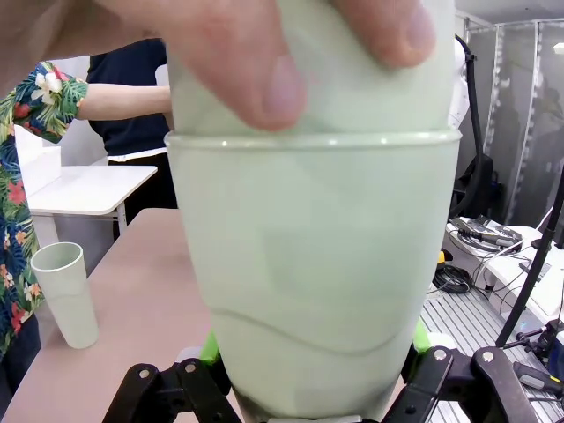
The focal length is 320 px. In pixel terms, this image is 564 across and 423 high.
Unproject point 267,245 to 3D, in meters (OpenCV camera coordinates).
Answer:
(-0.004, 0.006, 0.069)

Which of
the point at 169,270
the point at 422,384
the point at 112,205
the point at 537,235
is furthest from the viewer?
the point at 537,235

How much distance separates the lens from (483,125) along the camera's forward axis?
306.7cm

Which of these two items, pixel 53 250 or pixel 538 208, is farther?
pixel 538 208

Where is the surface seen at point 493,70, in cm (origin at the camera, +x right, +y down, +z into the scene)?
(234.8, -165.9, 275.9)

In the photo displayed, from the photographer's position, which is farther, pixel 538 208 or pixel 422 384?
pixel 538 208

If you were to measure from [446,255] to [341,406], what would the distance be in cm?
110.1

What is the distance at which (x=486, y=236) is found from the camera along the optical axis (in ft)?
3.36

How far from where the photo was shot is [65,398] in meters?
0.33

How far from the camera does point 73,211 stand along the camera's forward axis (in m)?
0.93

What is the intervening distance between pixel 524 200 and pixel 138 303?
336.7 centimetres

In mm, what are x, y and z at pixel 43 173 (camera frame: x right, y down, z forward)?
(-1053, -197, 1108)

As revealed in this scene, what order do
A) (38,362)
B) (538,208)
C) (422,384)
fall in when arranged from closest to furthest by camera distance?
(422,384) → (38,362) → (538,208)

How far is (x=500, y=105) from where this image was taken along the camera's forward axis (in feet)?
9.01

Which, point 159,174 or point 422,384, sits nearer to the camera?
point 422,384

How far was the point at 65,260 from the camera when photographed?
0.42m

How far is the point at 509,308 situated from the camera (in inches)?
29.43

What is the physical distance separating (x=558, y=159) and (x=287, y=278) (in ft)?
10.91

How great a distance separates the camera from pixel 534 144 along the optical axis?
7.786 feet

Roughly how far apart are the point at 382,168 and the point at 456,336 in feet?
2.79

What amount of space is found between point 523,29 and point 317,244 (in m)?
3.72

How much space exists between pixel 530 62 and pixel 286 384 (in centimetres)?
357.3

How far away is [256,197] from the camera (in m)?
0.07
